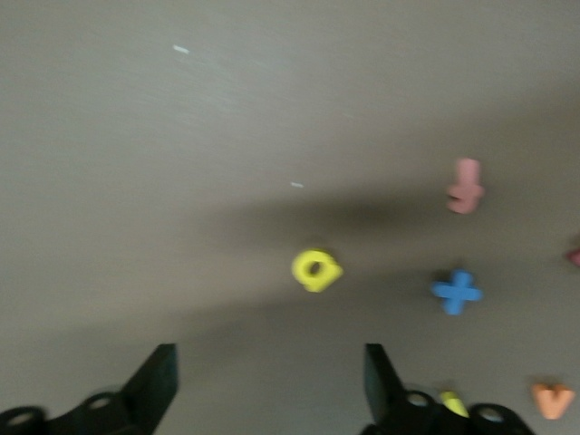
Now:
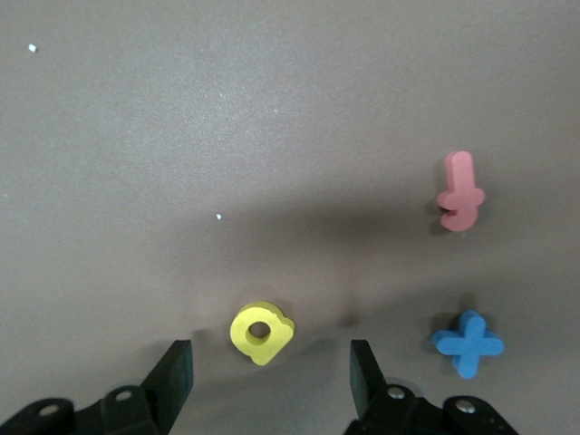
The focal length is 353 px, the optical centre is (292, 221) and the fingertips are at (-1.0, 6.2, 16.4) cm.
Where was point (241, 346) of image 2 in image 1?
[299, 277]
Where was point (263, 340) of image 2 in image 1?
[318, 275]
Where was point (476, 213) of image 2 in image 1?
[476, 202]
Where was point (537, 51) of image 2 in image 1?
[531, 87]
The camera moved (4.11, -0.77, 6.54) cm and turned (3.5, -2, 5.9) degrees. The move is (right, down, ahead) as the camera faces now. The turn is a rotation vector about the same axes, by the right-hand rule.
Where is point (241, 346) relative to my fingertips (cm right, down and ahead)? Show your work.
In image 1: (299, 277)
Lens distortion: small
With the camera's turn undone = (299, 277) rotated by (-3.5, 2, -5.9) degrees = (318, 298)
Parallax in x = 318 - 241 = 77 px
Pixels from centre = 318 - 292 = 26 px
Depth = (focal length * move right - pixels from centre * move ahead) / parallax = (353 * 4.11 - 26 * 6.54) / 77 = (1450.83 - 170.04) / 77 = 1280.79 / 77 = 16.6 cm
Right of the camera = (x - centre x) * depth / focal length = (241 - 292) * 16.6 / 353 = -2.4 cm
Down from the camera = (y - centre y) * depth / focal length = (346 - 221) * 16.6 / 353 = 5.9 cm
Offset = (right, down, depth) - fingertips = (-2.4, 5.9, 16.6) - (-1.0, 6.2, 16.4) = (-1.4, -0.3, 0.2) cm
Is that point where the fingertips would close? yes
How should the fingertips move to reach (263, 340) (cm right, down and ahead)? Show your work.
In image 1: (318, 275)
Lens distortion: small
With the camera's turn undone = (318, 275) rotated by (-3.5, 2, -5.9) degrees = (337, 294)
Parallax in x = 337 - 263 = 74 px
Pixels from centre = 337 - 292 = 45 px
Depth = (focal length * move right - pixels from centre * move ahead) / parallax = (353 * 4.11 - 45 * 6.54) / 74 = (1450.83 - 294.3) / 74 = 1156.53 / 74 = 15.6 cm
Right of the camera = (x - centre x) * depth / focal length = (263 - 292) * 15.6 / 353 = -1.3 cm
Down from the camera = (y - centre y) * depth / focal length = (340 - 221) * 15.6 / 353 = 5.3 cm
Offset = (right, down, depth) - fingertips = (-1.3, 5.3, 15.6) - (-1.0, 6.2, 16.4) = (-0.3, -0.9, -0.8) cm
Is that point where the fingertips would close? yes
